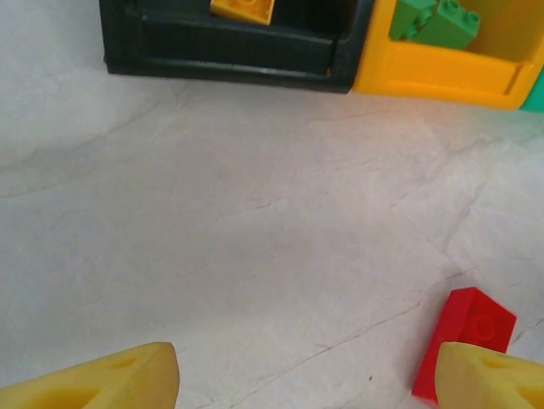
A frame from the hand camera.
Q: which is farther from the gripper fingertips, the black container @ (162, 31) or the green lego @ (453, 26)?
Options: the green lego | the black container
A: the green lego
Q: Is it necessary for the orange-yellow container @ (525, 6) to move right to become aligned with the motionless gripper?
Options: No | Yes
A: No
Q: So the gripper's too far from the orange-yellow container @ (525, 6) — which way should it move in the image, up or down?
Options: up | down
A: up
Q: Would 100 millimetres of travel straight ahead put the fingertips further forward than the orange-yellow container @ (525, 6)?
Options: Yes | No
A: No
